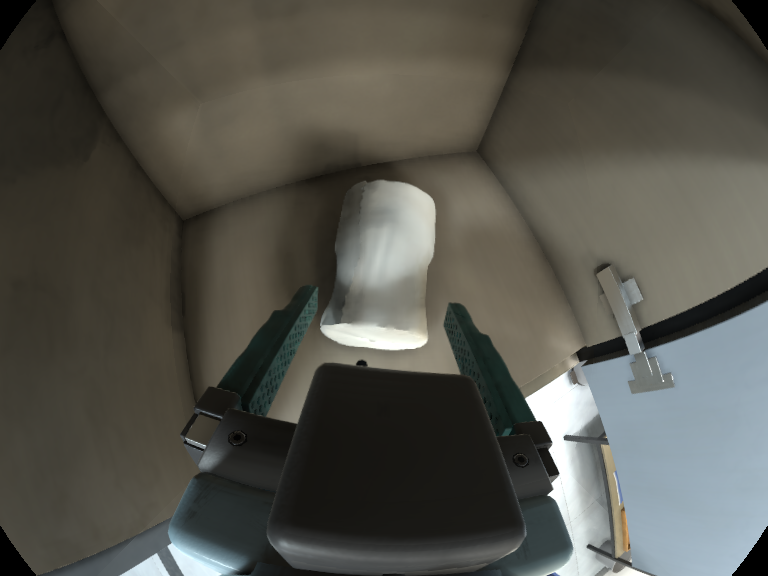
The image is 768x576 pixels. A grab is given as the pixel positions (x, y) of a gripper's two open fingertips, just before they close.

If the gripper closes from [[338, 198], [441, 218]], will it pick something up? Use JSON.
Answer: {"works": false, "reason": "off_balance"}

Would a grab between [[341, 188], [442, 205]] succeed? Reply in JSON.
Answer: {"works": false, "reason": "slips"}

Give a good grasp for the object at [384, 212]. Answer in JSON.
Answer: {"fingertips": [[323, 256], [440, 273]]}

